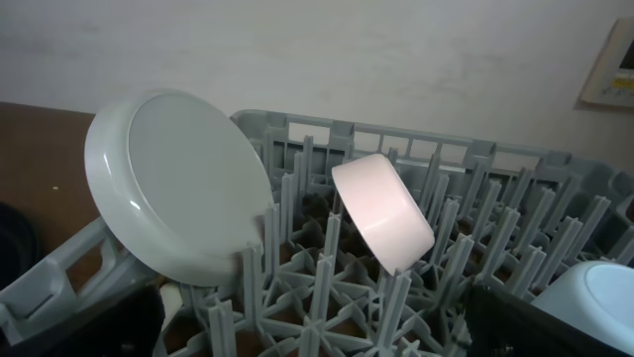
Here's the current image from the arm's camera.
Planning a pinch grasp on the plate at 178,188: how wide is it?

155 mm

